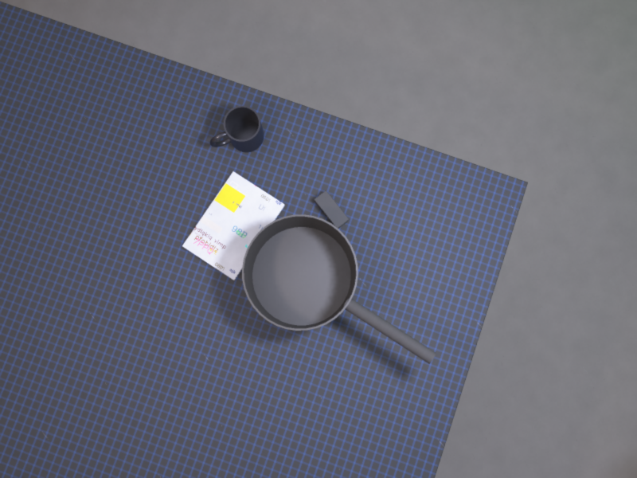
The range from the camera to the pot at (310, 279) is 112.2 cm.
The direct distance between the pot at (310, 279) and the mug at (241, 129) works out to 32.4 cm.
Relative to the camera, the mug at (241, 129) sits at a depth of 115.8 cm.
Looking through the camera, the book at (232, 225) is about 112.9 cm away.
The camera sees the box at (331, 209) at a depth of 112.0 cm.
